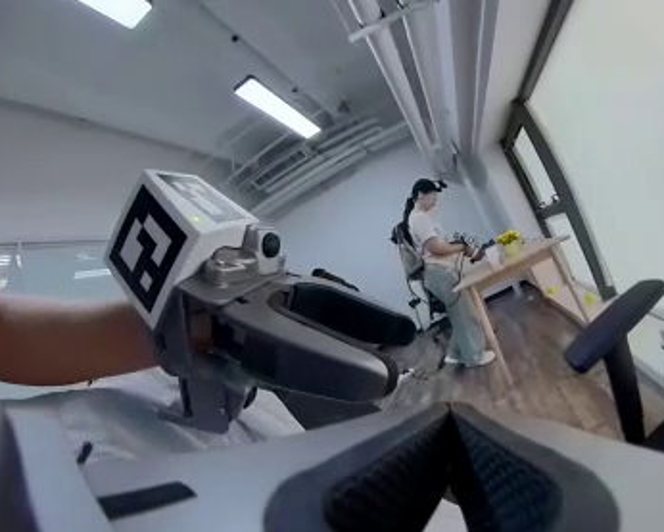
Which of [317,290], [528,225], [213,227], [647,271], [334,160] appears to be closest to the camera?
[213,227]

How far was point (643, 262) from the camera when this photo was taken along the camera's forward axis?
933mm

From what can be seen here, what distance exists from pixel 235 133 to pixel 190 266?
13.045ft

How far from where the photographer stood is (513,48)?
105.2 centimetres

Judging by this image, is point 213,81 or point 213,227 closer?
point 213,227

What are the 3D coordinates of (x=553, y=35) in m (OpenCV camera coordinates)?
(0.944, -1.157, 0.881)

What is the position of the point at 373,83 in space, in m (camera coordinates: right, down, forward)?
(0.371, -2.281, 3.314)

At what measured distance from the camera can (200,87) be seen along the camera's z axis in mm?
2725

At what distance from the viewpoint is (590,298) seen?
164.6 cm

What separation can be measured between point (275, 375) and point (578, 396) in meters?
1.59

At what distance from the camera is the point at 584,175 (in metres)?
1.25

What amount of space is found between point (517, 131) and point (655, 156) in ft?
4.96

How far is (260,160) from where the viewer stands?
4253 mm

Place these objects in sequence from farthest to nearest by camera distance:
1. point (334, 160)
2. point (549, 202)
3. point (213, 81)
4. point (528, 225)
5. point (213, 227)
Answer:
point (334, 160), point (213, 81), point (528, 225), point (549, 202), point (213, 227)

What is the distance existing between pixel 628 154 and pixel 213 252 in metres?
1.52

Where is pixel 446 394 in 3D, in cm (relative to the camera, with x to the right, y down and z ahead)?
(78.2, 97.0, 191.7)

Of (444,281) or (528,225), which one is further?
(528,225)

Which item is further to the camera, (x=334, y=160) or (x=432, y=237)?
(x=334, y=160)

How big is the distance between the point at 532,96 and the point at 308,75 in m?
2.32

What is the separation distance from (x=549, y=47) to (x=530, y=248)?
1.20m

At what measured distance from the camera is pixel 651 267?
34.38 inches

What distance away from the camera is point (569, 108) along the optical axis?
1096 millimetres

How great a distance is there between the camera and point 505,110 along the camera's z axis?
5.831ft
